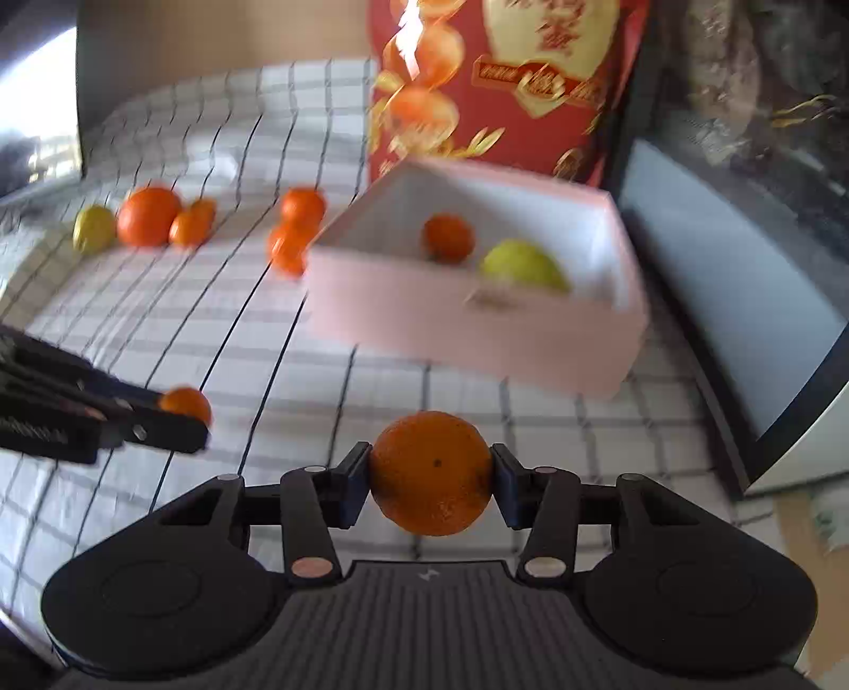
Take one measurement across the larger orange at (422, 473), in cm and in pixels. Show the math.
Real size ≈ 3.6 cm
Endpoints: (371, 473), (491, 473)
Apparent size = 491 - 371 = 120 px
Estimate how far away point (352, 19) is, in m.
0.333
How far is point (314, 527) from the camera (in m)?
0.068
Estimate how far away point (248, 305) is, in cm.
28.8
